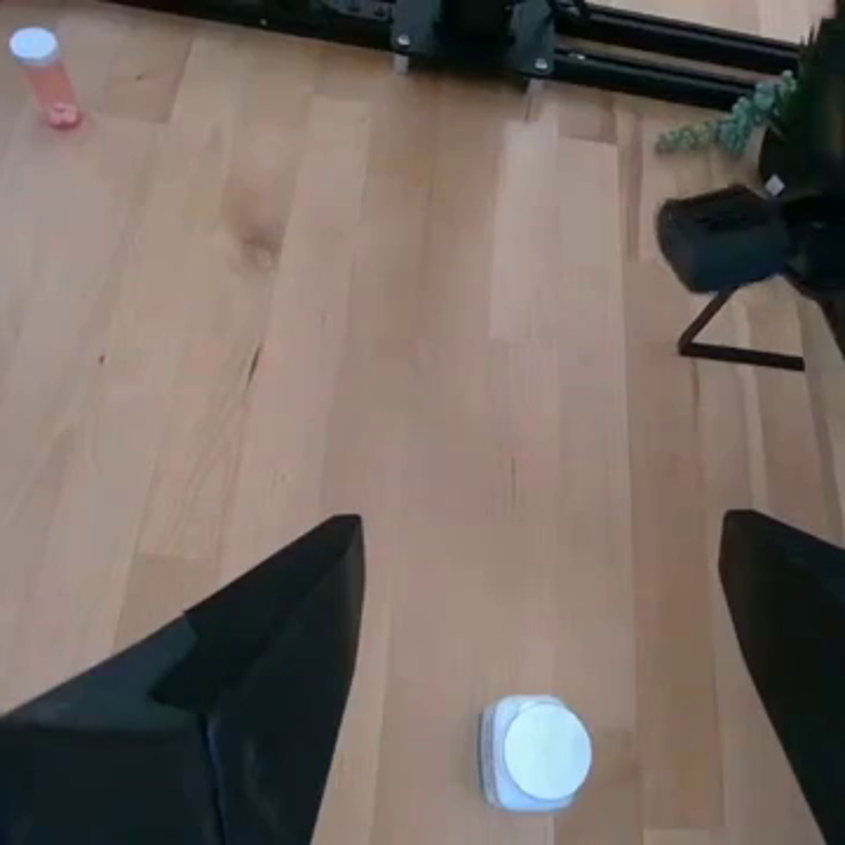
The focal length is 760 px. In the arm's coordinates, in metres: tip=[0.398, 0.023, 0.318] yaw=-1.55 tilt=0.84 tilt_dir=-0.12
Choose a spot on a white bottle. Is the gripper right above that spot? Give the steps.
White bottle: at (541, 752)
Going straight down, the gripper lands at: (408, 729)
Gap right in the picture ≈ 0.053 m
Gap up in the picture ≈ -0.015 m
Picture right, in the arm's axes = (cos(yaw), sin(yaw)) = (cos(-1.55), sin(-1.55)) = (0.021, -1.000)
Picture up, in the arm's axes = (-sin(yaw), cos(yaw)) = (1.000, 0.021)
Move = gap right × picture right + gap up × picture up = 0.053 × (0.021, -1.000) + (-0.015) × (1.000, 0.021) = (-0.014, -0.053) m
Goal = tip + move = (0.398, 0.023) + (-0.014, -0.053) = (0.384, -0.030) m
Distance to move = √((-0.014)² + (-0.053)²) = 0.055 m
Lined up (within 0.02 m)? 0.055 ≥ 0.02, so no
